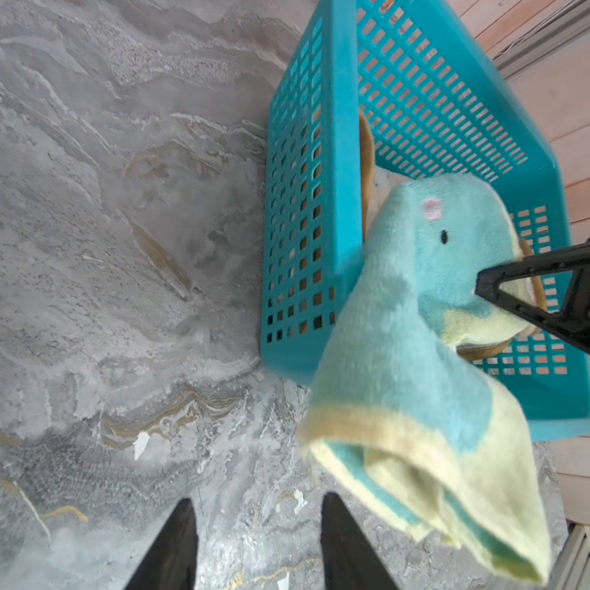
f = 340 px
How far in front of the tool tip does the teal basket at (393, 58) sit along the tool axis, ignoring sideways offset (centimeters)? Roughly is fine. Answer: Around 24 centimeters to go.
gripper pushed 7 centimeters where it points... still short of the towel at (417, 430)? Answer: No
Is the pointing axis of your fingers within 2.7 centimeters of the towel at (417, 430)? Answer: No
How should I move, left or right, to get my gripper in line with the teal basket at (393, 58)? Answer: I'd say right.
